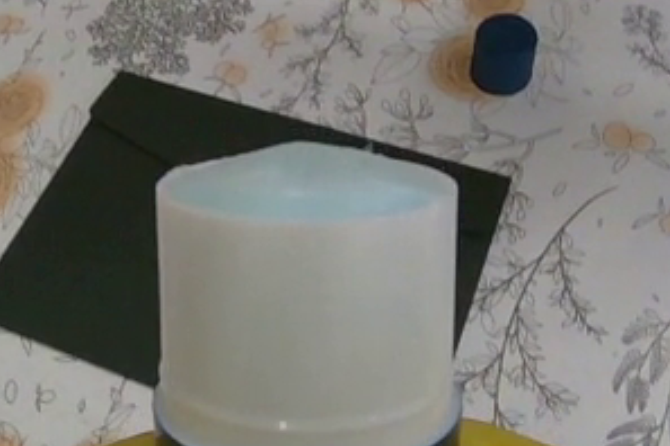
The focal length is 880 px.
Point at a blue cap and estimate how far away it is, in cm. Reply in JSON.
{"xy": [501, 59], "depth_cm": 35.2}
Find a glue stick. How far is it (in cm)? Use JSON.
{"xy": [307, 399], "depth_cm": 6.1}
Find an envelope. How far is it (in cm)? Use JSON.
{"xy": [71, 287], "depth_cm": 33.3}
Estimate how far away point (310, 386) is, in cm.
6.1
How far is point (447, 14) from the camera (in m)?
0.395
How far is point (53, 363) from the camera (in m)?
0.317
